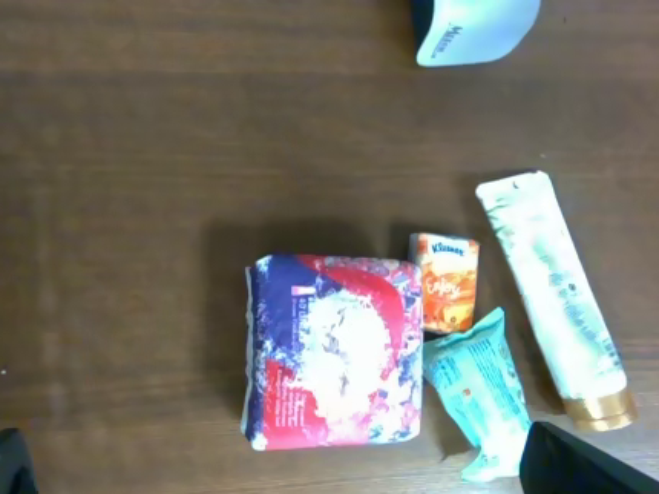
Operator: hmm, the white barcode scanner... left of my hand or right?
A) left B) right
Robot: B) right
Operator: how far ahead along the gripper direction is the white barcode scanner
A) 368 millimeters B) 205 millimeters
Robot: A) 368 millimeters
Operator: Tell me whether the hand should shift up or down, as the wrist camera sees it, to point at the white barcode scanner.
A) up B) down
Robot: A) up
